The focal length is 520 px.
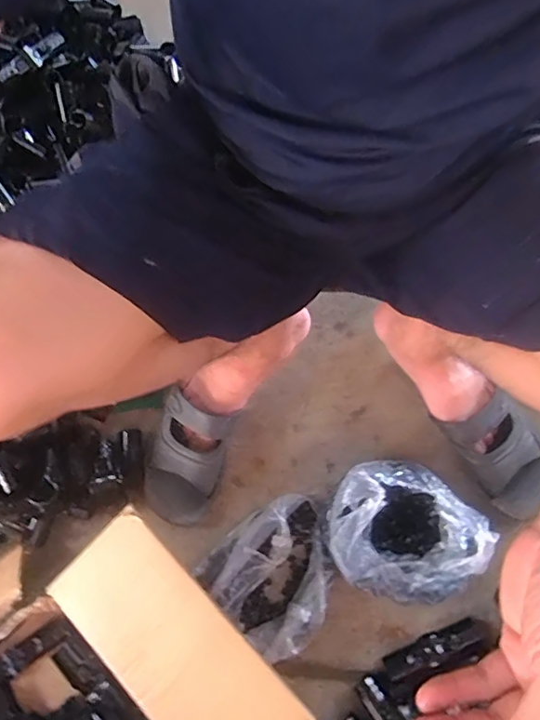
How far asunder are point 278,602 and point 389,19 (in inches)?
26.16

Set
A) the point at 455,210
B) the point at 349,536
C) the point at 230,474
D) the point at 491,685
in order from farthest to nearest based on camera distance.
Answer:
1. the point at 230,474
2. the point at 349,536
3. the point at 455,210
4. the point at 491,685

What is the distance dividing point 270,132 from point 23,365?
25.0 centimetres

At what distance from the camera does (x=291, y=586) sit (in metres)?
0.70

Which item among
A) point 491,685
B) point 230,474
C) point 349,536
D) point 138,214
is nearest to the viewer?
point 491,685

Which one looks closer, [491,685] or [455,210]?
[491,685]

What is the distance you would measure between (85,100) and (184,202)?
1.734 ft

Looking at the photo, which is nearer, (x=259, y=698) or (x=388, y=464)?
(x=259, y=698)

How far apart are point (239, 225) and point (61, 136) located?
1.723ft

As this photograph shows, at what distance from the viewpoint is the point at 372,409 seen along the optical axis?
775 millimetres

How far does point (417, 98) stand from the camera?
0.29m

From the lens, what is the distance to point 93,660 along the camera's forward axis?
0.65 metres

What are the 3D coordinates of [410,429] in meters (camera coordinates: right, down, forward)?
(0.203, 0.100, 0.755)

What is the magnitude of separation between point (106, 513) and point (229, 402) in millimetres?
226

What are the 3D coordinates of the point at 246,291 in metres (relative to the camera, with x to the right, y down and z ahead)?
(-0.022, -0.066, 0.508)

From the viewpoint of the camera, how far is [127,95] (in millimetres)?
502

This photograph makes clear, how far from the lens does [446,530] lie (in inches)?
26.42

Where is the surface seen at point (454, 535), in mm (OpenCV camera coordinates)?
(235, 222, 663)

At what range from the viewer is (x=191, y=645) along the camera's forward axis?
578 mm

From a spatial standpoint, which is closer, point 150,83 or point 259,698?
point 150,83

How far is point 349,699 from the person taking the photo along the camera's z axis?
26.10 inches

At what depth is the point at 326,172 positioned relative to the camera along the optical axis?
417mm

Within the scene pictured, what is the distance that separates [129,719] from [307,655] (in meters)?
0.23
